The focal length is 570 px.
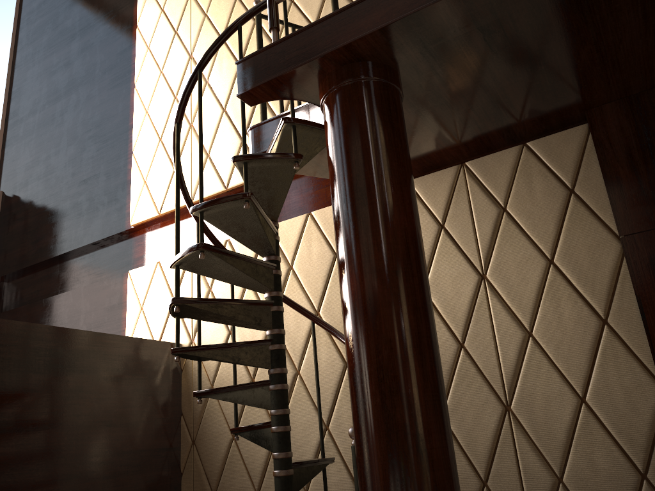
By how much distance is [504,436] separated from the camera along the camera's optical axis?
7.87 ft

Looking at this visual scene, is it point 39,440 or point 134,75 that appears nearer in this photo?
point 39,440

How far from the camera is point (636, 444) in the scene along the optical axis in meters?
2.14

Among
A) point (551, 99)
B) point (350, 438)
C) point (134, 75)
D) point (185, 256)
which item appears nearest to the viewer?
point (185, 256)

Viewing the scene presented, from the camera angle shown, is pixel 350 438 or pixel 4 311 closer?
pixel 350 438

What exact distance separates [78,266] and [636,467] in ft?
12.8

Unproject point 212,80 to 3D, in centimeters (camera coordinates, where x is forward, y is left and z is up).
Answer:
(396, 80, 115)

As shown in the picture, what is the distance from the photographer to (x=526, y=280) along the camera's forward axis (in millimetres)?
2506

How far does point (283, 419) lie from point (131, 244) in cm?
232

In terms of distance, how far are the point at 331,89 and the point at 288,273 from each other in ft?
4.39

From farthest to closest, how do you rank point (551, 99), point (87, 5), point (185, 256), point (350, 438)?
point (87, 5) > point (350, 438) > point (551, 99) > point (185, 256)

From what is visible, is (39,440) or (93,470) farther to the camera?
(93,470)

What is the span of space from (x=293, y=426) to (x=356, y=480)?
1073 mm

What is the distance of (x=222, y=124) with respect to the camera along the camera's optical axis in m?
3.79

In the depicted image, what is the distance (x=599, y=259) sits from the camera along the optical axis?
7.78 feet

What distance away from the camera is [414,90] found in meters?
2.30

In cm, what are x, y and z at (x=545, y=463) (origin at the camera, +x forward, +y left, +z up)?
(229, -88, -88)

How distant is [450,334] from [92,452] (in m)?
1.84

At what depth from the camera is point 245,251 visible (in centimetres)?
340

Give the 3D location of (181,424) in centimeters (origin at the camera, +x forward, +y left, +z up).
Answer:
(333, 86, -105)

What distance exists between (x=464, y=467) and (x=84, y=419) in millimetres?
1834

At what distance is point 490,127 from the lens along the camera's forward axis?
8.61 ft

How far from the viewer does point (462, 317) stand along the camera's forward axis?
8.58 ft
